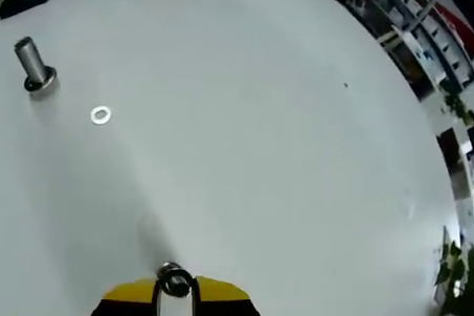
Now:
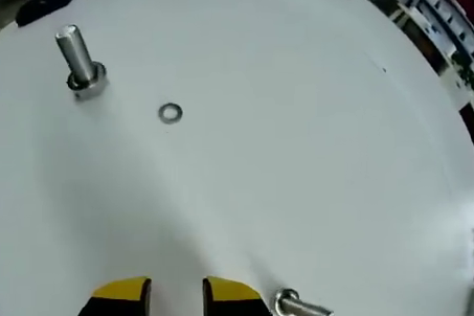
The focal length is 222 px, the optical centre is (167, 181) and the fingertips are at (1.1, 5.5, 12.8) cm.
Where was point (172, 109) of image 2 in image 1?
[102, 112]
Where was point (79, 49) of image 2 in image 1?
[33, 57]
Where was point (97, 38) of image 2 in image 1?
[58, 39]
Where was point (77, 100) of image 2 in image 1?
[31, 99]
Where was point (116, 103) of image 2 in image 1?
[61, 103]
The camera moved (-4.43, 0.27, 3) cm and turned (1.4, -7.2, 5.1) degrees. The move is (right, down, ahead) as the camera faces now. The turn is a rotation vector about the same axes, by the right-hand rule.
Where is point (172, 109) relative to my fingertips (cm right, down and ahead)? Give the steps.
Same point in image 1: (102, 112)
Lens distortion: too large to triangulate
Depth ≈ 17.2 cm
Right of the camera ≈ 0.4 cm
Down from the camera ≈ -5.8 cm
Offset = (right, down, depth) - fingertips = (0.4, -5.8, 17.2) - (1.1, 5.5, 12.8) = (-0.7, -11.3, 4.4) cm
Between the fingers? no
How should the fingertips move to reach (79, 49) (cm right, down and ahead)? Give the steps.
Same point in image 1: (33, 57)
Lens distortion: too large to triangulate
Depth ≈ 13.7 cm
Right of the camera ≈ -6.7 cm
Down from the camera ≈ -10.0 cm
Offset = (right, down, depth) - fingertips = (-6.7, -10.0, 13.7) - (1.1, 5.5, 12.8) = (-7.8, -15.5, 0.9) cm
Between the fingers? no
